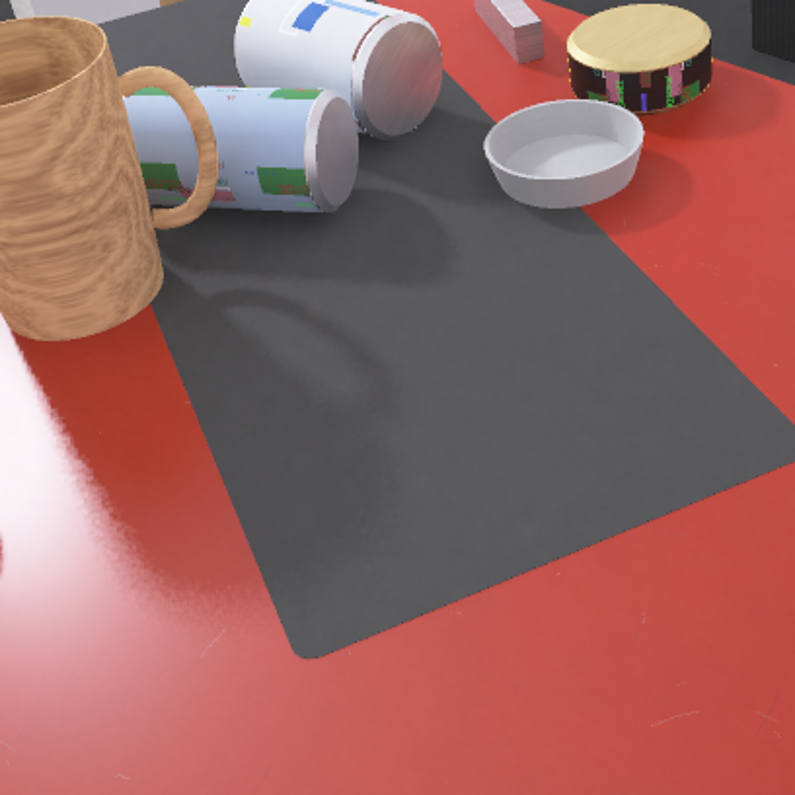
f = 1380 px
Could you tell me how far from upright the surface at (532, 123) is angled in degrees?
15°
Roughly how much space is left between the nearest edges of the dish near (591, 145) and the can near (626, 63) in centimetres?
2 cm
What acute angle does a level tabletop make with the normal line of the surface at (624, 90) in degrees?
0°
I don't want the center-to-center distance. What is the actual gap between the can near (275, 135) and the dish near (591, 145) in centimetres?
7 cm
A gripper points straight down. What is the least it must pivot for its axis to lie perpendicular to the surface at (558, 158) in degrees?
0°
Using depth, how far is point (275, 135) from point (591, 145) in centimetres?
18 cm
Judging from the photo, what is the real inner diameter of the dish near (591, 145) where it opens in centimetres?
8 cm
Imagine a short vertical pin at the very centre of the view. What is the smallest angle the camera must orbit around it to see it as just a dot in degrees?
51°
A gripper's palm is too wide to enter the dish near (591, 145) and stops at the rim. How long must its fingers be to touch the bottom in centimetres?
2 cm
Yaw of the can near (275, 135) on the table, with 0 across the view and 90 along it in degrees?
19°
